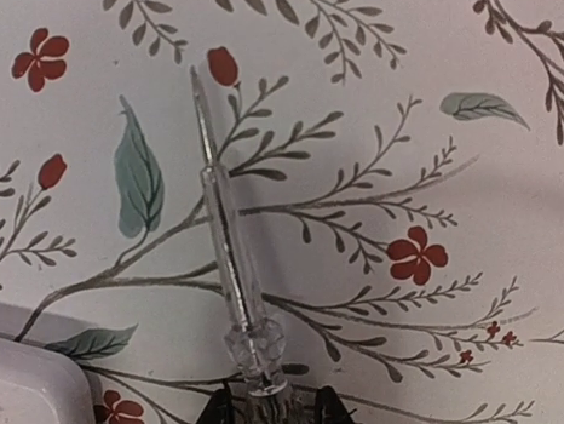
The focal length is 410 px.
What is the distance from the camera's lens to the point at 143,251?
0.303ft

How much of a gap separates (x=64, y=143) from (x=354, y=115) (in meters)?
0.069

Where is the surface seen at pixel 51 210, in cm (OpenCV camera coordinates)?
(-5.7, 0.0, 9.1)

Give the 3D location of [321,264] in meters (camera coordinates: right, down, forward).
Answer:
(0.009, 0.012, 0.093)

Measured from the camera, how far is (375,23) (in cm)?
8.7

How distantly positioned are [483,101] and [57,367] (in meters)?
0.121

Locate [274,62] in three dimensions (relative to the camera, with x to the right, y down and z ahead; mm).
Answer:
(-2, -33, 88)

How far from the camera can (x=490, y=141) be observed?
0.090 meters

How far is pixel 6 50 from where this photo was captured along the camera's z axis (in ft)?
0.284

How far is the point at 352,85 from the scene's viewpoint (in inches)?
3.49

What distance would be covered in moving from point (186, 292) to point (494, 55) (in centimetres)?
9.4

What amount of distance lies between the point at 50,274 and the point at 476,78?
0.116 m

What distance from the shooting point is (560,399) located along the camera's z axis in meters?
0.099

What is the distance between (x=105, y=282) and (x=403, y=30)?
0.093m

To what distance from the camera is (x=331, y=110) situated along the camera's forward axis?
0.293 feet

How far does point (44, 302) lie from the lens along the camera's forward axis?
0.094 meters

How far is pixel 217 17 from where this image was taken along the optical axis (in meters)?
0.087

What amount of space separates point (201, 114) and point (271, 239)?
0.032 meters
